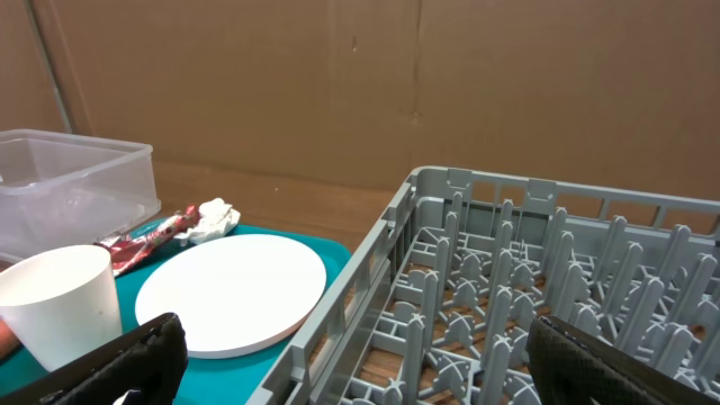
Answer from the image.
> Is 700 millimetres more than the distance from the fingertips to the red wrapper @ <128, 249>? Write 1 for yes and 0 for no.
1
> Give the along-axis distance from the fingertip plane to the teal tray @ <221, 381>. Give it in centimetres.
13.6 centimetres
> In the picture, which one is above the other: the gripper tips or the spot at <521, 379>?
the gripper tips
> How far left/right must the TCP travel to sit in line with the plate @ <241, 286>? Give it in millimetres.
left by 130 millimetres
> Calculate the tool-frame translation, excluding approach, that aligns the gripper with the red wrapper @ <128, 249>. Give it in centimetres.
left by 27.0 centimetres, down by 15.7 centimetres
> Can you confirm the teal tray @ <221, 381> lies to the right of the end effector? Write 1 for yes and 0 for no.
0
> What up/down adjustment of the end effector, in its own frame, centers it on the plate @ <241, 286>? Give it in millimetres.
down by 183 millimetres
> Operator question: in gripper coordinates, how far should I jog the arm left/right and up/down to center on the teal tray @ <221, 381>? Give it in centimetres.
left by 11.2 centimetres, down by 18.7 centimetres
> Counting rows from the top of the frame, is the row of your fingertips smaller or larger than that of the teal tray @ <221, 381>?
smaller
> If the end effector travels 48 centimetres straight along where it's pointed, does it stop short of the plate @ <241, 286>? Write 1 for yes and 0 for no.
0
